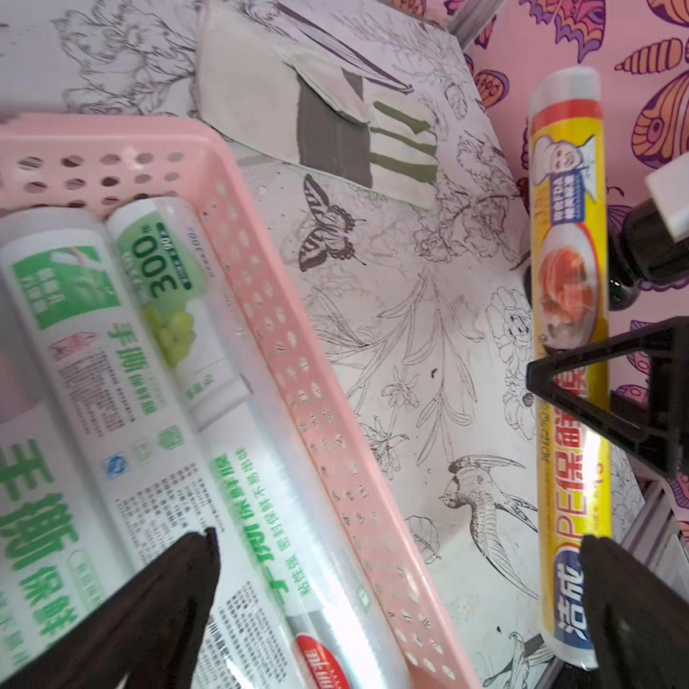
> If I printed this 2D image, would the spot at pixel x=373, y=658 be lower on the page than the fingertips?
Yes.
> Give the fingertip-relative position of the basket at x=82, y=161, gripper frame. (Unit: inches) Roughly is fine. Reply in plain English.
It's 6 in left, 3 in up and 5 in forward.
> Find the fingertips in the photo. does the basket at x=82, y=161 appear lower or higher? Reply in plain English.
In the photo, the basket at x=82, y=161 appears higher than the fingertips.
